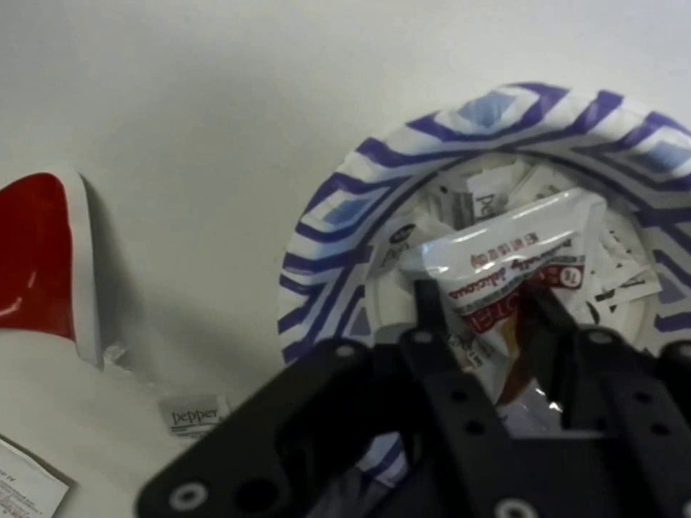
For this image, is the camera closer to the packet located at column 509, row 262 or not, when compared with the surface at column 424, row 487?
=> no
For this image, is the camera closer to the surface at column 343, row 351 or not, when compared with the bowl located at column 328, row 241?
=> yes
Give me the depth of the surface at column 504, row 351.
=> 0.175 meters
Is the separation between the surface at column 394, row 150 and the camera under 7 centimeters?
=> no
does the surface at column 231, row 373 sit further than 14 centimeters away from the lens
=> yes
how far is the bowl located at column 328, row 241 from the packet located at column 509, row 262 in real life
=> 0.058 meters
